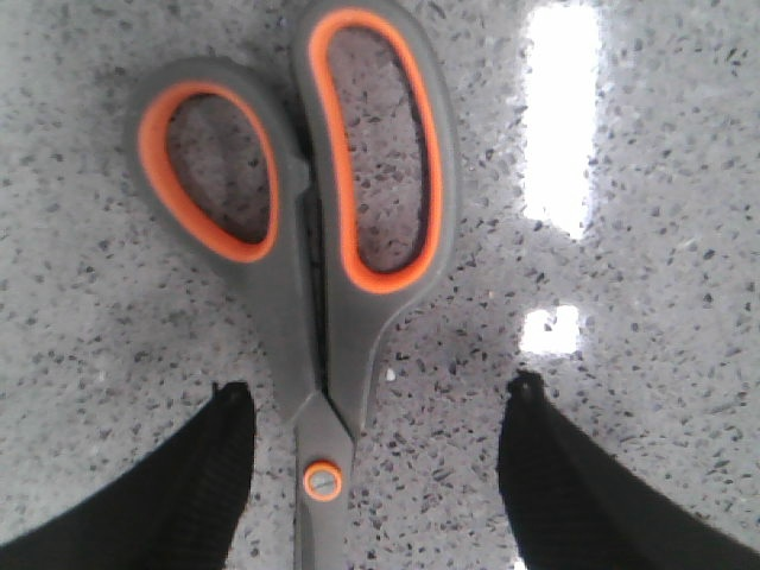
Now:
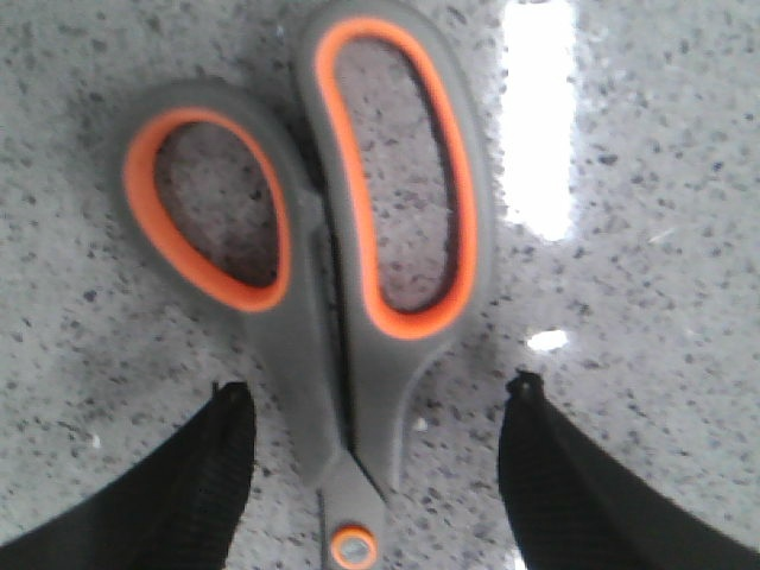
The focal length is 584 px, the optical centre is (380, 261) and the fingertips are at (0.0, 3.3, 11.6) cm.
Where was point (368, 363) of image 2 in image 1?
[342, 314]
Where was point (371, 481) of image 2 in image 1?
[341, 421]
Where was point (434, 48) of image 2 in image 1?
[413, 37]
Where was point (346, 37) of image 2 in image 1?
[337, 25]
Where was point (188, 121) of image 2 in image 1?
[197, 93]
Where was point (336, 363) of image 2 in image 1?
[316, 315]
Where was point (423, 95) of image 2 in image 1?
[404, 79]
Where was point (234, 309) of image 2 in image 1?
[228, 260]
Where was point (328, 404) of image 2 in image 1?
[306, 349]
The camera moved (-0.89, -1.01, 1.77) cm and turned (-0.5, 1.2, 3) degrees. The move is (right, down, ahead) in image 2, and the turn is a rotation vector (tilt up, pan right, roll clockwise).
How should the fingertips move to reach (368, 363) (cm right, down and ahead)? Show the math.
Same point in image 1: (342, 314)
Lens distortion: small
With the camera's turn undone = (342, 314) rotated by (0.5, -1.2, -3) degrees = (332, 311)
Shift in y = 311 - 363 = -52 px
Pixels from centre = 311 - 261 = 50 px
Depth = (focal length × move down - pixels from centre × move ahead) / shift = (584 × (-1.01) - 50 × 1.77) / (-52) = (-589.84 - 88.5) / (-52) = -678.34 / (-52) = 13.0 cm
Right of the camera = (x - centre x) × depth / focal length = (368 - 380) × 13.0 / 584 = -0.3 cm
Down from the camera = (y - centre y) × depth / focal length = (363 - 261) × 13.0 / 584 = 2.3 cm
From the fingertips = (right, down, depth) - fingertips = (-0.3, 2.3, 13.0) - (0.0, 3.3, 11.6) = (-0.3, -1.0, 1.4) cm
If I closed now, would that point be between the fingertips? no
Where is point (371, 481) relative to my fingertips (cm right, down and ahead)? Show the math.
Same point in image 1: (341, 421)
Lens distortion: small
With the camera's turn undone = (341, 421) rotated by (0.5, -1.2, -3) degrees = (337, 418)
Shift in y = 418 - 481 = -63 px
Pixels from centre = 418 - 261 = 157 px
Depth = (focal length × move down - pixels from centre × move ahead) / shift = (584 × (-1.01) - 157 × 1.77) / (-63) = (-589.84 - 277.89) / (-63) = -867.73 / (-63) = 13.8 cm
Right of the camera = (x - centre x) × depth / focal length = (371 - 380) × 13.8 / 584 = -0.2 cm
Down from the camera = (y - centre y) × depth / focal length = (481 - 261) × 13.8 / 584 = 5.2 cm
From the fingertips = (right, down, depth) - fingertips = (-0.2, 5.2, 13.8) - (0.0, 3.3, 11.6) = (-0.2, 1.9, 2.2) cm
If I closed now, would that point be between the fingertips? no
